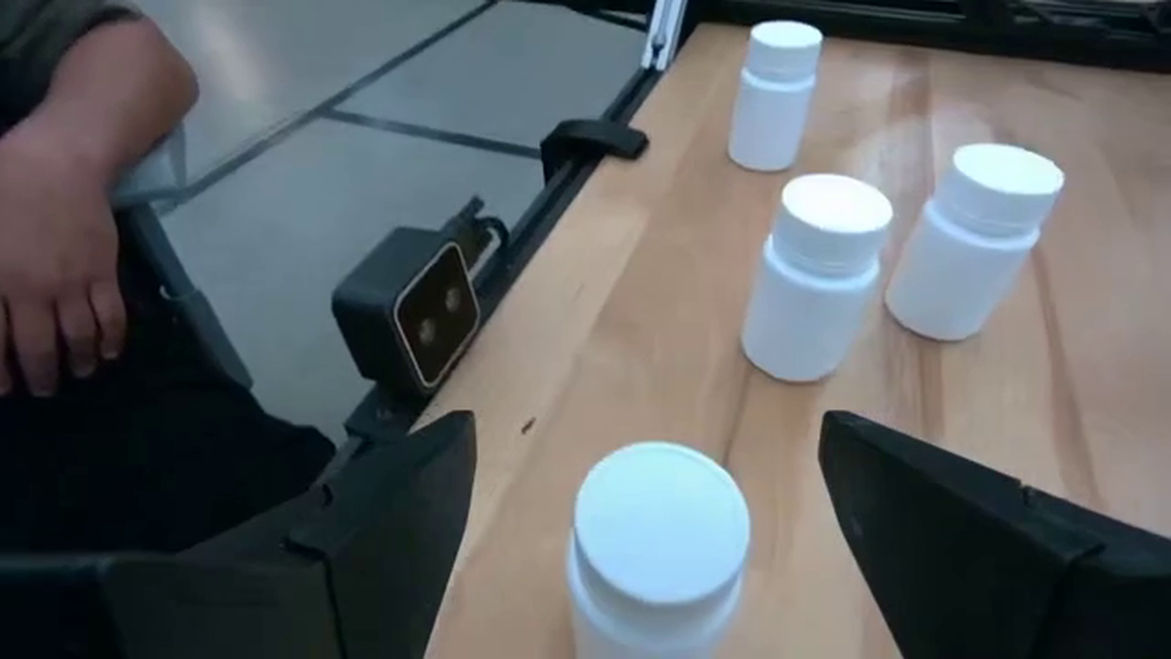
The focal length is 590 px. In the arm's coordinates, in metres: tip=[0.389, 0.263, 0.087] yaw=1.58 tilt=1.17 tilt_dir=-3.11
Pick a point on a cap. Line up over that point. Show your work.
Cap: at (661, 513)
Going straight down, the gripper lands at: (643, 482)
Gap right in the image ≈ 0.003 m
Gap up in the image ≈ -0.006 m
Image right, in the arm's axes = (cos(yaw), sin(yaw)) = (cos(1.58), sin(1.58)) = (-0.009, 1.000)
Image up, in the arm's axes = (-sin(yaw), cos(yaw)) = (-1.000, -0.009)
Move = gap right * image right + gap up * image up = 0.003 * (-0.009, 1.000) + (-0.006) * (-1.000, -0.009) = (0.006, 0.003) m
Goal = tip + move = (0.389, 0.263) + (0.006, 0.003) = (0.395, 0.266) m
Length of the move = sqrt(0.006^2 + 0.003^2) = 0.007 m
Lined up before moving (within 0.02 m)? 0.007 < 0.02, so yes
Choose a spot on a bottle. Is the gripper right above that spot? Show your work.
Bottle: at (974, 238)
Going straight down, the gripper lands at: (643, 482)
Gap right in the image ≈ 0.126 m
Gap up in the image ≈ 0.110 m
Image right, in the arm's axes = (cos(yaw), sin(yaw)) = (cos(1.58), sin(1.58)) = (-0.009, 1.000)
Image up, in the arm's axes = (-sin(yaw), cos(yaw)) = (-1.000, -0.009)
Move = gap right * image right + gap up * image up = 0.126 * (-0.009, 1.000) + 0.110 * (-1.000, -0.009) = (-0.111, 0.125) m
Goal = tip + move = (0.389, 0.263) + (-0.111, 0.125) = (0.278, 0.388) m
Length of the move = sqrt((-0.111)^2 + 0.125^2) = 0.167 m
Lined up (within 0.02 m)? 0.167 >= 0.02, so no
